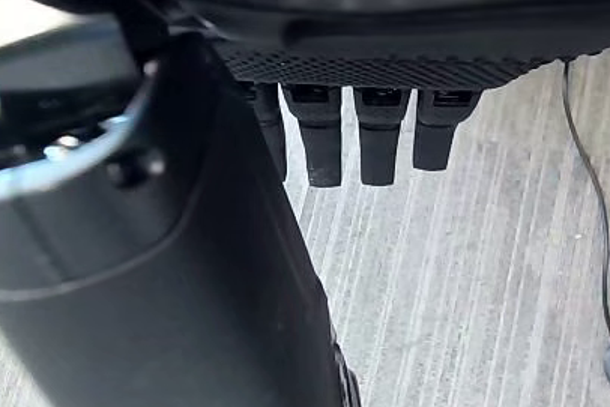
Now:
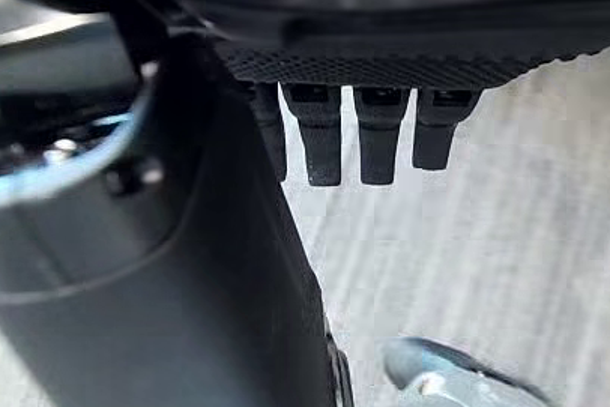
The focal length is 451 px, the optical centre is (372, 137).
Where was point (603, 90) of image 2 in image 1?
[536, 69]
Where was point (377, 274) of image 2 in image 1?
[353, 265]
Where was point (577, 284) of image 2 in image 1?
[529, 252]
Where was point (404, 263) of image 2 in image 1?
[376, 252]
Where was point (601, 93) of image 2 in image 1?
[535, 72]
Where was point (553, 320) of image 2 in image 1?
[511, 288]
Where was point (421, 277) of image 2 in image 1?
[392, 263]
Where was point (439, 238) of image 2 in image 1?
[404, 225]
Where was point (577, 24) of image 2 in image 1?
on the gripper
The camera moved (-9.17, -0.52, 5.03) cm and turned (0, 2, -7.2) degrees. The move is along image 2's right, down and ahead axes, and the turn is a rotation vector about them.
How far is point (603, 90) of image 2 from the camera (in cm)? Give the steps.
Same point in image 1: (536, 69)
Lens distortion: small
With the camera's turn undone = (536, 69) rotated by (0, -2, 7.2) degrees = (526, 90)
Disparity in x = 526 − 603 = -77 px
Pixels from centre = 526 − 372 = 154 px
Depth = (focal length × move right − pixels from centre × move ahead) ÷ disparity = (451 × (-9.17) − 154 × 5.03) ÷ (-77) = (-4135.67 − 774.62) ÷ (-77) = -4910.29 ÷ (-77) = 63.8 cm
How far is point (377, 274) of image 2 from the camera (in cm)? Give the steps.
Same point in image 1: (353, 265)
Lens distortion: small
With the camera's turn undone = (353, 265) rotated by (0, -2, 7.2) degrees = (321, 261)
Disparity in x = 321 − 377 = -56 px
Pixels from centre = 321 − 372 = -51 px
Depth = (focal length × move right − pixels from centre × move ahead) ÷ disparity = (451 × (-9.17) − (-51) × 5.03) ÷ (-56) = (-4135.67 − (-256.53)) ÷ (-56) = -3879.14 ÷ (-56) = 69.3 cm
